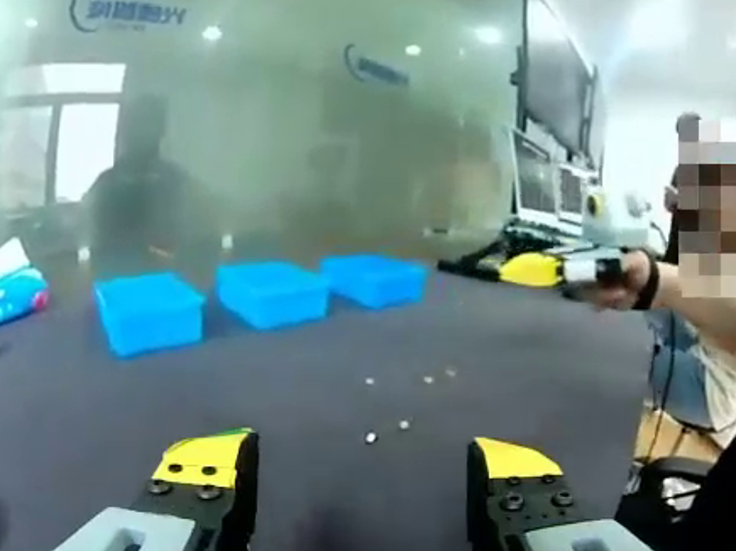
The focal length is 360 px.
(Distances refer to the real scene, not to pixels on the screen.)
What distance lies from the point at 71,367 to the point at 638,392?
605 millimetres

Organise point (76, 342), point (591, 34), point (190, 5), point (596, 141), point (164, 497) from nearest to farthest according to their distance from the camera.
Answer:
point (164, 497) < point (76, 342) < point (190, 5) < point (596, 141) < point (591, 34)

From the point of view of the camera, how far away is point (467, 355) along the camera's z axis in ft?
1.299

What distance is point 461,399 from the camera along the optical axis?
30.0 centimetres

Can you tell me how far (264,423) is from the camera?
0.245 m

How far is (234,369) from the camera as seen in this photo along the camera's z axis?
32.3 cm

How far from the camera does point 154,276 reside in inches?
17.89

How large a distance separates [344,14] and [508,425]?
92.2 cm

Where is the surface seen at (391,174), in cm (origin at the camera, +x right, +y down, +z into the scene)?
(6.4, -27.4, 94.9)

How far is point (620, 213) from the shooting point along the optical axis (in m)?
0.304

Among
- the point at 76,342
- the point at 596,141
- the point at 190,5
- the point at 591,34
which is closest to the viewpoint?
the point at 76,342

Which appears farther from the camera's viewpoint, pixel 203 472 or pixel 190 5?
pixel 190 5

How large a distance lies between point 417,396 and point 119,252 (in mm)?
556

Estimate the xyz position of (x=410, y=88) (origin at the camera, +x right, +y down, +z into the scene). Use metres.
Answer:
(0.121, -0.537, 0.928)

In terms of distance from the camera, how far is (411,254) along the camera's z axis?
107.4cm

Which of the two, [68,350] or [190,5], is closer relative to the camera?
[68,350]

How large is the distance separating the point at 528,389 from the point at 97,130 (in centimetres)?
73.3

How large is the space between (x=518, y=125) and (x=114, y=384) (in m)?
1.053

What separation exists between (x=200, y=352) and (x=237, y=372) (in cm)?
6.5

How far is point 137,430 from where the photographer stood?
0.676 feet

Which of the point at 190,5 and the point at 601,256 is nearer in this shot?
the point at 601,256

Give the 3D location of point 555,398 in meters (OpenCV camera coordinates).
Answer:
(0.182, 0.117, 0.298)

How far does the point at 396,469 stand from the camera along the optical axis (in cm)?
20.8
